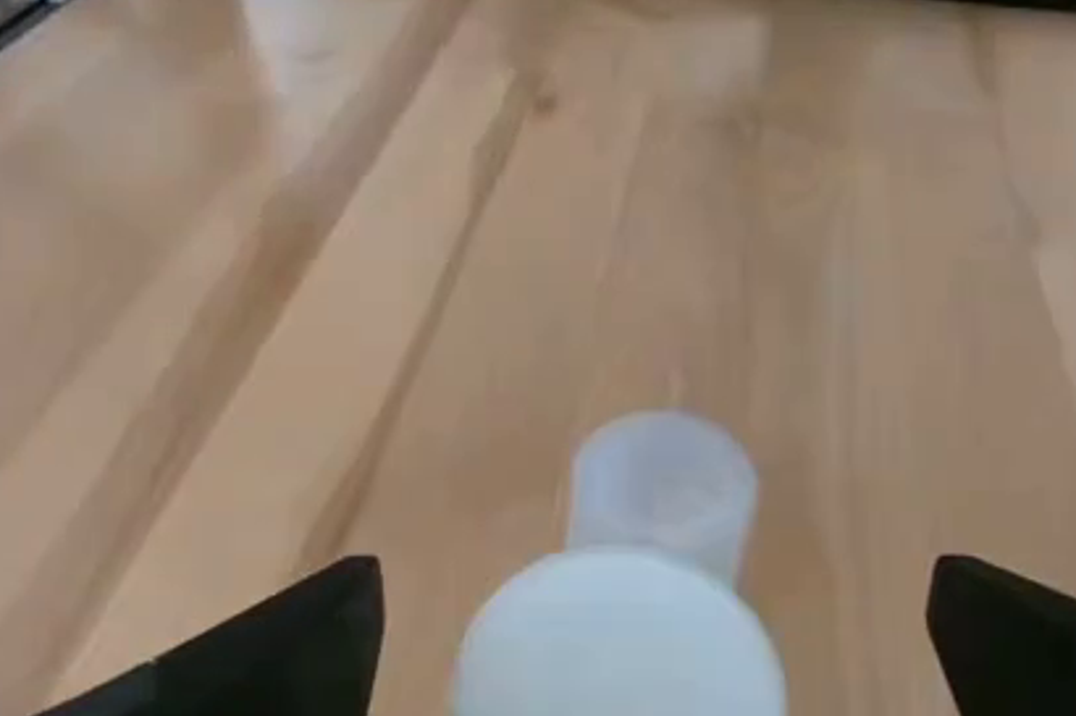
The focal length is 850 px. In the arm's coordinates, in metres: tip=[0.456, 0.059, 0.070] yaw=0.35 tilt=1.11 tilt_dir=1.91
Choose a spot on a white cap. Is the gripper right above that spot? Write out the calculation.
White cap: at (618, 677)
Where the gripper would land: (648, 635)
Error right in the image: about -0.005 m
Error up in the image: about -0.007 m
Image right, in the arm's axes = (cos(yaw), sin(yaw)) = (cos(0.35), sin(0.35)) = (0.939, 0.343)
Image up, in the arm's axes = (-sin(yaw), cos(yaw)) = (-0.343, 0.939)
Move = error right * image right + error up * image up = -0.005 * (0.939, 0.343) + (-0.007) * (-0.343, 0.939) = (-0.002, -0.008) m
New position = tip + move = (0.456, 0.059) + (-0.002, -0.008) = (0.454, 0.051) m
Length of the move = sqrt((-0.002)^2 + (-0.008)^2) = 0.008 m
Lined up (within 0.02 m)? 0.008 < 0.02, so yes
